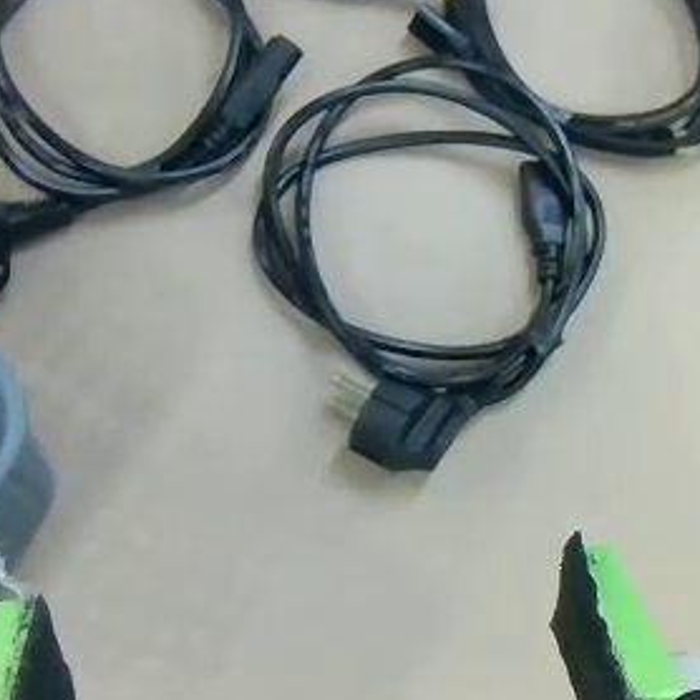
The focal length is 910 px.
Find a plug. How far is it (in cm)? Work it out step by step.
Pixel: (406, 426)
Endpoints: (390, 470), (408, 386)
Apparent span = sqrt((408 - 390)^2 + (470 - 386)^2) = 86 px
Real span ≈ 3.4 cm
Distance = focal length * real span / apparent span = 910 * 3.4 / 86 = 36.0 cm
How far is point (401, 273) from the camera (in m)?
0.411
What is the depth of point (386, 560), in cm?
37.8
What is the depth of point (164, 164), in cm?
39.1
